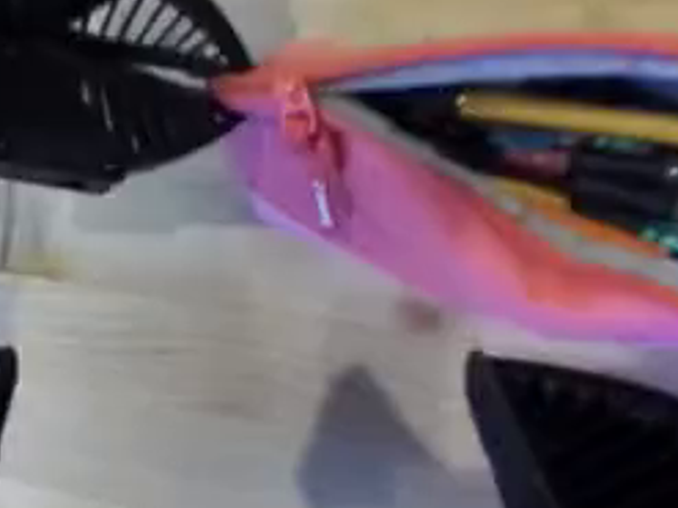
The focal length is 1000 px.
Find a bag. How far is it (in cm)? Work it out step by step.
Location: (363, 177)
Edges: (552, 334), (568, 35)
Size in the image = sqrt((568 - 552)^2 + (334 - 35)^2) = 299 px
Actual size: about 9.2 cm
Depth = focal length * actual size / size in the image = 1000 * 9.2 / 299 = 30.8 cm
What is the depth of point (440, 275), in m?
0.342
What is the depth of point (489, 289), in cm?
32.1
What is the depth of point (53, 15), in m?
0.315
